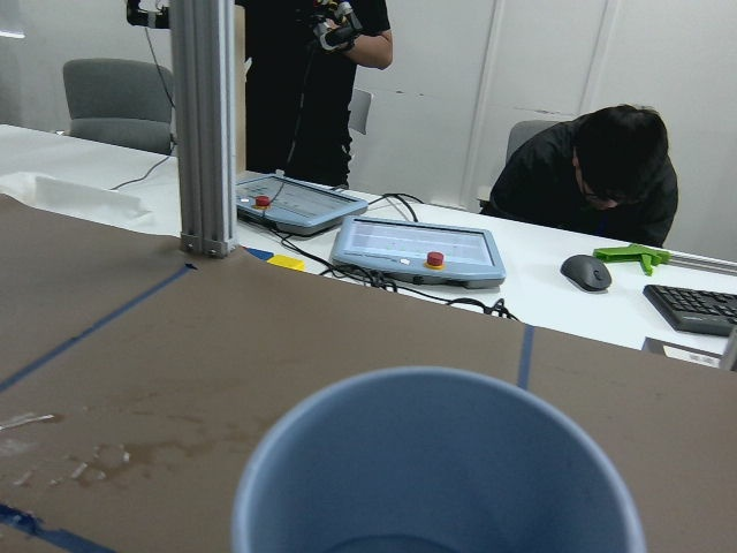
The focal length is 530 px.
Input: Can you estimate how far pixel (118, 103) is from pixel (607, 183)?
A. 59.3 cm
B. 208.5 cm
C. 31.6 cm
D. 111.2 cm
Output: B.
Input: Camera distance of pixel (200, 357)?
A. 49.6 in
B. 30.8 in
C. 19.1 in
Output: C.
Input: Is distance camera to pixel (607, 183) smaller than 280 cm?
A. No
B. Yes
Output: B.
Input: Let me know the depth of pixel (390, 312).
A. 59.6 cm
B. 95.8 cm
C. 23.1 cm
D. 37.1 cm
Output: A.
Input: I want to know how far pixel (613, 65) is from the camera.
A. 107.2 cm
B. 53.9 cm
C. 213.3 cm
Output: C.
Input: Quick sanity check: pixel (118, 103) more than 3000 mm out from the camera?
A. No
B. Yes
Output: A.
